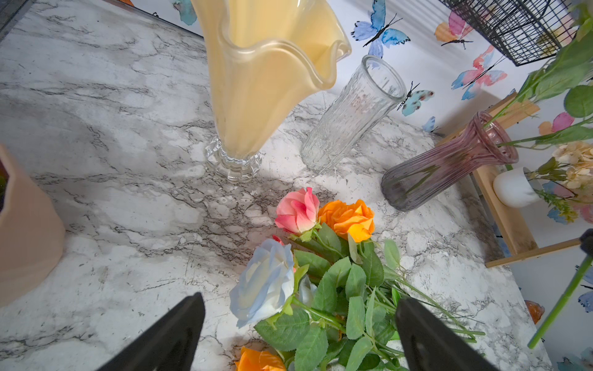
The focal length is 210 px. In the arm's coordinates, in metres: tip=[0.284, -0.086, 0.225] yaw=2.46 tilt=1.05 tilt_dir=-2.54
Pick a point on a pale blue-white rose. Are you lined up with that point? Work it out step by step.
Pale blue-white rose: at (264, 287)
Where the gripper would land if it went straight down: (245, 311)
Offset right in the image ≈ 0.012 m
Offset up in the image ≈ 0.016 m
Image right, in the arm's axes = (cos(yaw), sin(yaw)) = (cos(2.46), sin(2.46)) = (-0.777, 0.630)
Image up, in the arm's axes = (-sin(yaw), cos(yaw)) = (-0.630, -0.777)
Move = offset right × image right + offset up × image up = 0.012 × (-0.777, 0.630) + 0.016 × (-0.630, -0.777) = (-0.019, -0.005) m
Target = tip + move = (0.284, -0.086) + (-0.019, -0.005) = (0.265, -0.091) m
Length of the move = √((-0.019)² + (-0.005)²) = 0.01965 m
Lined up (within 0.02 m)? 0.01965 < 0.02, so yes
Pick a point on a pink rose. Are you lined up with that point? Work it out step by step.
Pink rose: at (297, 209)
Where the gripper would land if it went straight down: (245, 311)
Offset right in the image ≈ 0.056 m
Offset up in the image ≈ 0.104 m
Image right, in the arm's axes = (cos(yaw), sin(yaw)) = (cos(2.46), sin(2.46)) = (-0.777, 0.630)
Image up, in the arm's axes = (-sin(yaw), cos(yaw)) = (-0.630, -0.777)
Move = offset right × image right + offset up × image up = 0.056 × (-0.777, 0.630) + 0.104 × (-0.630, -0.777) = (-0.109, -0.046) m
Target = tip + move = (0.284, -0.086) + (-0.109, -0.046) = (0.175, -0.132) m
Length of the move = √((-0.109)² + (-0.046)²) = 0.118 m
Lined up (within 0.02 m)? 0.118 ≥ 0.02, so no
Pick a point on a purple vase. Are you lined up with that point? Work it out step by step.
Purple vase: at (414, 181)
Where the gripper would land if it went straight down: (245, 311)
Offset right in the image ≈ 0.313 m
Offset up in the image ≈ 0.213 m
Image right, in the arm's axes = (cos(yaw), sin(yaw)) = (cos(2.46), sin(2.46)) = (-0.777, 0.630)
Image up, in the arm's axes = (-sin(yaw), cos(yaw)) = (-0.630, -0.777)
Move = offset right × image right + offset up × image up = 0.313 × (-0.777, 0.630) + 0.213 × (-0.630, -0.777) = (-0.377, 0.032) m
Target = tip + move = (0.284, -0.086) + (-0.377, 0.032) = (-0.093, -0.054) m
Length of the move = √((-0.377)² + 0.032²) = 0.378 m
Lined up (within 0.02 m)? 0.378 ≥ 0.02, so no
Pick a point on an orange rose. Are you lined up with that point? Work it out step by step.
Orange rose: at (349, 219)
Where the gripper would land if it went straight down: (245, 311)
Offset right in the image ≈ 0.132 m
Offset up in the image ≈ 0.103 m
Image right, in the arm's axes = (cos(yaw), sin(yaw)) = (cos(2.46), sin(2.46)) = (-0.777, 0.630)
Image up, in the arm's axes = (-sin(yaw), cos(yaw)) = (-0.630, -0.777)
Move = offset right × image right + offset up × image up = 0.132 × (-0.777, 0.630) + 0.103 × (-0.630, -0.777) = (-0.167, 0.003) m
Target = tip + move = (0.284, -0.086) + (-0.167, 0.003) = (0.117, -0.083) m
Length of the move = √((-0.167)² + 0.003²) = 0.167 m
Lined up (within 0.02 m)? 0.167 ≥ 0.02, so no
